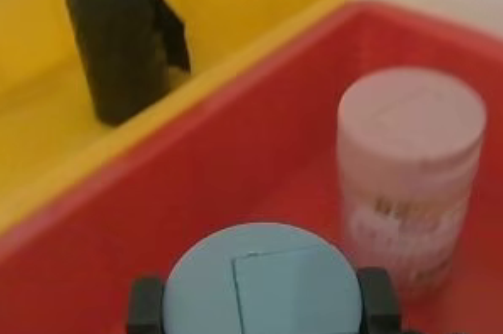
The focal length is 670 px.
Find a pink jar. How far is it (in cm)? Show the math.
Pixel: (411, 122)
Opposite edges: (339, 167), (470, 193)
Size in the image = sqrt((470 - 339)**2 + (193 - 167)**2) = 134 px
Real size ~ 4.5 cm
Distance = focal length * real size / size in the image = 670 * 4.5 / 134 = 22.5 cm
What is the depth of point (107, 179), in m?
0.229
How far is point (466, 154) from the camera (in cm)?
21.1
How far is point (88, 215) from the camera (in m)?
0.226
